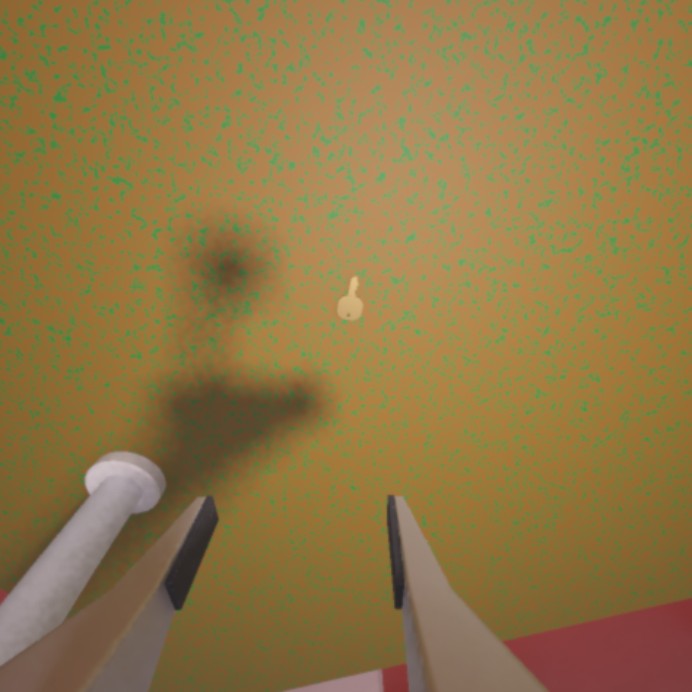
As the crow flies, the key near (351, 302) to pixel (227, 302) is 5 inches.
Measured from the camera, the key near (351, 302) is 15 inches away.
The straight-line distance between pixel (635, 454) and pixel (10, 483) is 33 inches.
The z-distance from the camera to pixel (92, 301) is 15 inches.
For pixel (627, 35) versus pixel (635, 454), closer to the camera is pixel (627, 35).
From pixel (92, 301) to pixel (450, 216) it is 14 inches.
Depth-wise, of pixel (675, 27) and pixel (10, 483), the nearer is pixel (675, 27).
